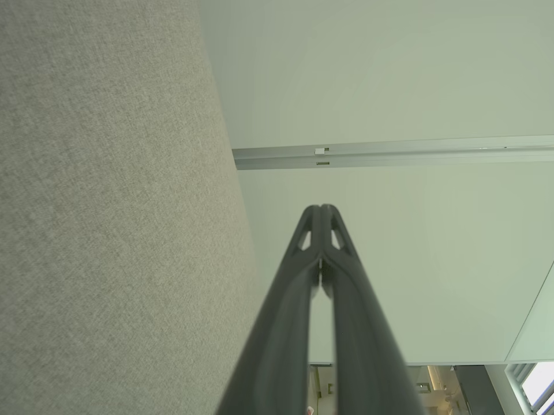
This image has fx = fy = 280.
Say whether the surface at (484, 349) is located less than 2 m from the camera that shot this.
yep

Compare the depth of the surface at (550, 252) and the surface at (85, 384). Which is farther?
the surface at (550, 252)

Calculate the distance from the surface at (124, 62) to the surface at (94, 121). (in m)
around 0.056 m

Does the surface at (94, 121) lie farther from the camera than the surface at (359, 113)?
nope

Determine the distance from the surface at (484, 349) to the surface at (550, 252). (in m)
around 0.507 m

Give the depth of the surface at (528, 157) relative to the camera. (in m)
around 0.593 m

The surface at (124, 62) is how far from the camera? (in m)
around 0.206 m

